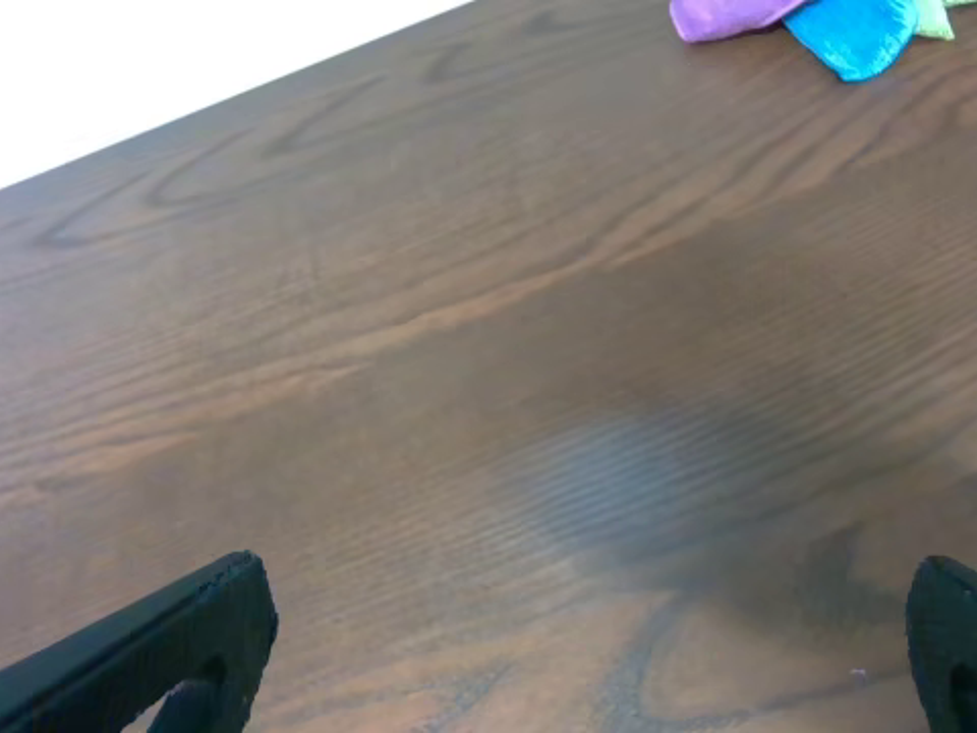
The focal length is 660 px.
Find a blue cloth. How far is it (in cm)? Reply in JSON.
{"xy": [855, 31], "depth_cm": 42.4}
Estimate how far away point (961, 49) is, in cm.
41.9
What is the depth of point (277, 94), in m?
0.559
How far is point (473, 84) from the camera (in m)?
0.509
